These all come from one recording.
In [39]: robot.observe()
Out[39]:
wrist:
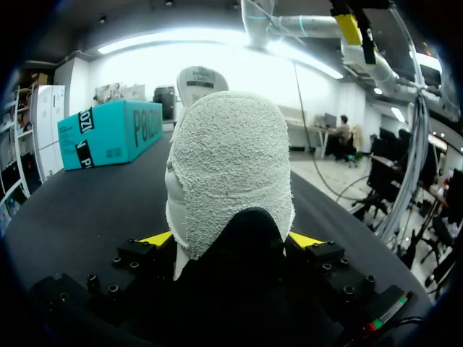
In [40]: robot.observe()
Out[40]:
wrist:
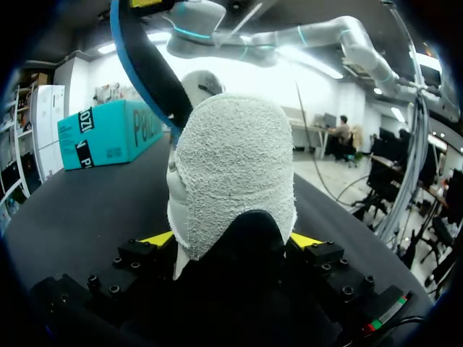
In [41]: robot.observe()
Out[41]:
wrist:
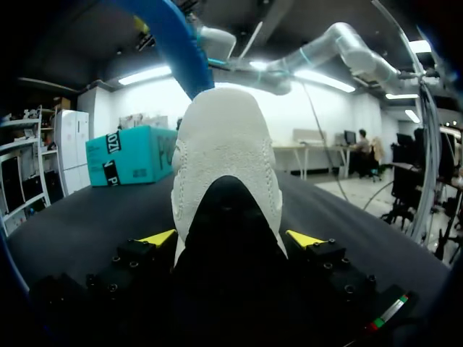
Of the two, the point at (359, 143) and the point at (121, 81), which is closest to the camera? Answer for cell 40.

The point at (121, 81).

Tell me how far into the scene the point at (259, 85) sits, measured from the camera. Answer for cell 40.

9ft.

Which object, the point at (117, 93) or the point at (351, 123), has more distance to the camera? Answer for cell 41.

The point at (351, 123).

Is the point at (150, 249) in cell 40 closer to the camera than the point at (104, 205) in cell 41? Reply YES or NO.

YES.

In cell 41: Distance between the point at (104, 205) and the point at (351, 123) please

17ft.

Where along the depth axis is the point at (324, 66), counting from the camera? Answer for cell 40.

9ft.

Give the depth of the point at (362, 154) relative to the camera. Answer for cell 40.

10ft.

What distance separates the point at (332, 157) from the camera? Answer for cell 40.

11ft.

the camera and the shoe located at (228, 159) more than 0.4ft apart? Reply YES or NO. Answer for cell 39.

NO.

